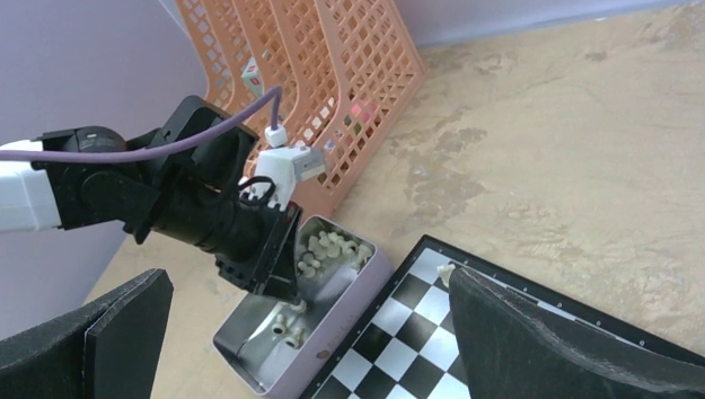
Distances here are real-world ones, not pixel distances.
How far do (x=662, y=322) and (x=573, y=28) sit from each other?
39.9cm

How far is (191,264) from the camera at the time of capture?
71.0cm

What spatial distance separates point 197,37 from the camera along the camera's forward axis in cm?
78.1

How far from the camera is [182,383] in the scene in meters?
0.575

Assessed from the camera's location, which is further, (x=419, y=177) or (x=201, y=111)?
(x=419, y=177)

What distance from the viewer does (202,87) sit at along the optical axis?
101.6 centimetres

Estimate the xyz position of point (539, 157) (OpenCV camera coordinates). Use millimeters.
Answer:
(198, -44, 541)

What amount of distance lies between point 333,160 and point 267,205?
170mm

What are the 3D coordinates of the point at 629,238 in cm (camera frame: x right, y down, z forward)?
(24.0, 3.4, 44.2)

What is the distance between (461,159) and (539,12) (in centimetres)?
25.2

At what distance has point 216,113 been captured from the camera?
0.393 meters

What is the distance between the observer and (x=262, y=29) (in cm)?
72.9

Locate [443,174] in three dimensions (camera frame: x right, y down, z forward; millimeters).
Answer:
(106, -29, 589)

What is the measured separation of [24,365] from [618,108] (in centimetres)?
57.8

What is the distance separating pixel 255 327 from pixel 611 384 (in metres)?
0.520

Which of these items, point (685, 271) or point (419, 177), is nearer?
point (685, 271)

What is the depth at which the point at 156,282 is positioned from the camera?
0.131 metres

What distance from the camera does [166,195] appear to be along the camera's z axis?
387mm

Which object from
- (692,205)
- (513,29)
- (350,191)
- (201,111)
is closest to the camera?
(201,111)

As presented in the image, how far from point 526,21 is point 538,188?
0.297 m

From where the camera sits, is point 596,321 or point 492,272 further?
point 492,272

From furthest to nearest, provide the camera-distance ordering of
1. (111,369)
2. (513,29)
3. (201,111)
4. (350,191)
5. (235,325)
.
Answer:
(513,29) → (350,191) → (235,325) → (201,111) → (111,369)

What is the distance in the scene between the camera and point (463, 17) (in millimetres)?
733
